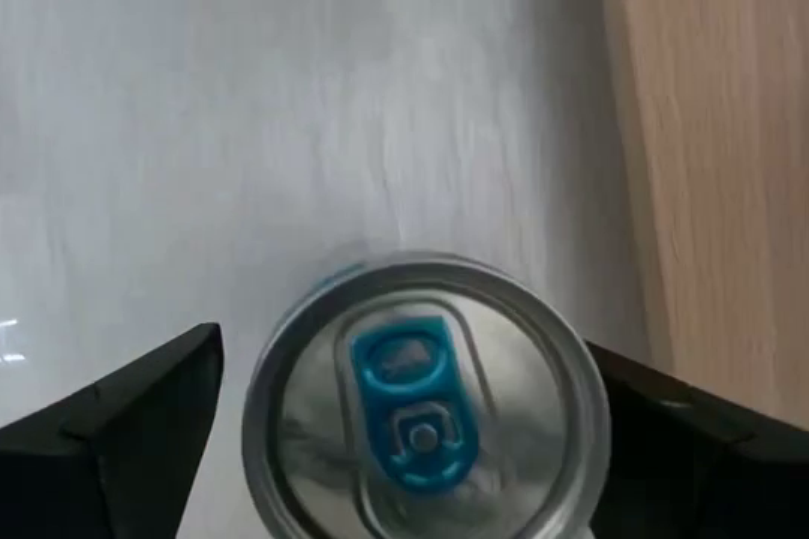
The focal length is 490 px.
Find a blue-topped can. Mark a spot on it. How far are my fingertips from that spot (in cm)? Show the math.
Where the fingertips would meet: pixel (380, 351), depth ≈ 10.9 cm
Blue-topped can: pixel (429, 424), depth ≈ 6.9 cm
Forward = object depth − fingertip depth = 6.9 − 10.9 = -4.0 cm
Right of the fingertips ≈ 0.3 cm
Down from the fingertips ≈ 0.4 cm
Straight-line distance = √(forward² + right² + down²) = √((-4.0)² + 0.3² + 0.4²) = 4.0 cm
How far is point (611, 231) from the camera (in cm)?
19.8
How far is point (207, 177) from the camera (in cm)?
20.3
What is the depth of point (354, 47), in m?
0.197
